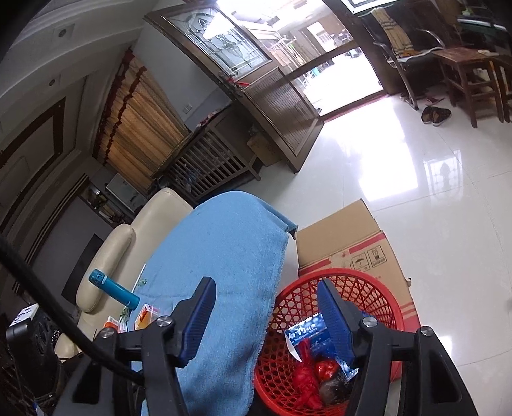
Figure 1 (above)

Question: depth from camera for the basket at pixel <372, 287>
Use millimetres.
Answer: Roughly 242 millimeters

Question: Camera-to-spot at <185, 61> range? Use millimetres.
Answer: Roughly 2061 millimeters

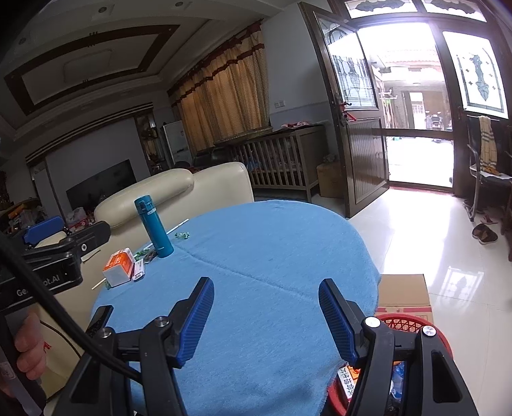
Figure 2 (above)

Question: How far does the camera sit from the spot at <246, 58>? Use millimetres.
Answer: Roughly 2594 millimeters

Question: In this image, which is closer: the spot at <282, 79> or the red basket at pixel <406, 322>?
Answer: The red basket at pixel <406, 322>

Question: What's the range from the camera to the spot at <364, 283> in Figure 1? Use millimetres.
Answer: Roughly 258 millimeters

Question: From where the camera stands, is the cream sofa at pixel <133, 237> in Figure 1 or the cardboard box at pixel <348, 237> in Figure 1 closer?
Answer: The cardboard box

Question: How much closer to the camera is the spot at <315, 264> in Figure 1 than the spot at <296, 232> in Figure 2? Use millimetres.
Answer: 110 millimeters

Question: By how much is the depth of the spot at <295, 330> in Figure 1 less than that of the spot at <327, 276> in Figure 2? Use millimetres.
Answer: 89 millimeters

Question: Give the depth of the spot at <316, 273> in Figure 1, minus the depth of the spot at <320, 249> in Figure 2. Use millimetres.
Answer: -175 millimeters

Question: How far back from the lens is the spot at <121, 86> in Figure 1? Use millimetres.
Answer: Roughly 2383 millimeters

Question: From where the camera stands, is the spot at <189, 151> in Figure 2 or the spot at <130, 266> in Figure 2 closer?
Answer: The spot at <130, 266> in Figure 2

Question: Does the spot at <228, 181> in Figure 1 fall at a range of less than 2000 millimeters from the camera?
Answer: No

